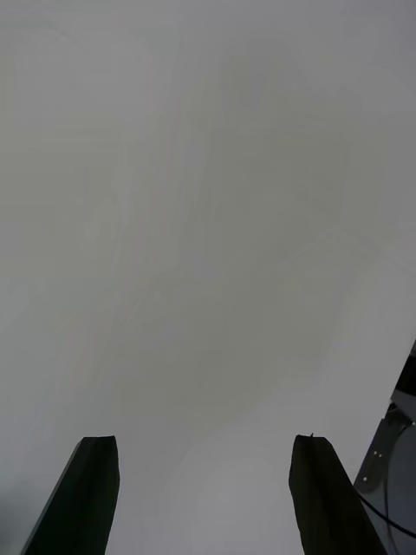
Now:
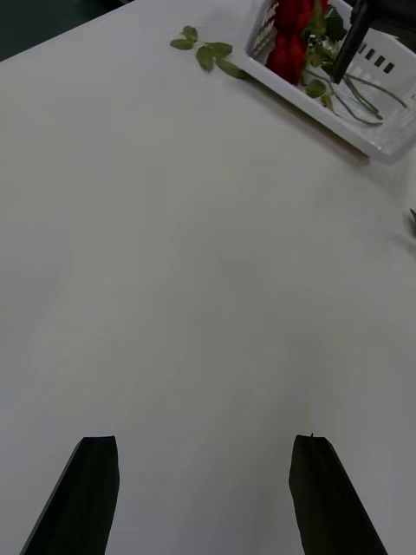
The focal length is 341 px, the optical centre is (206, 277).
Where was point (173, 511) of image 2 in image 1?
[175, 300]
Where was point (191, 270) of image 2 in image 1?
[201, 88]
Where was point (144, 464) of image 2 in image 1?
[150, 263]
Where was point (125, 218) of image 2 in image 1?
[129, 27]
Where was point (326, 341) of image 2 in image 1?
[343, 170]
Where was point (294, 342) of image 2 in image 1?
[306, 169]
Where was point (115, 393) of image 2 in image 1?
[123, 203]
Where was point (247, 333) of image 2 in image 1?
[256, 156]
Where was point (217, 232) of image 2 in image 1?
[233, 44]
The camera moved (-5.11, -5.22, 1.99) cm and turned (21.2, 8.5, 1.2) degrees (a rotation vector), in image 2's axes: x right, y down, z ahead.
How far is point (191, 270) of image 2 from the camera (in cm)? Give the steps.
Match in image 1: (201, 88)
Lens distortion: small
Without the rotation = (201, 88) rotated by (-21.2, -8.5, -1.2) degrees = (151, 230)
Parallax in x = 151 - 191 = -40 px
Pixels from centre = 151 - 206 = -55 px
Depth = (focal length * move right - pixels from centre * move ahead) / parallax = (341 * (-5.11) - (-55) * 1.99) / (-40) = (-1742.51 - (-109.45)) / (-40) = -1633.06 / (-40) = 40.8 cm
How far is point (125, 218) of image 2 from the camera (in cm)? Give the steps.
Match in image 1: (129, 27)
Lens distortion: too large to triangulate
Depth by eye ≈ 39.8 cm
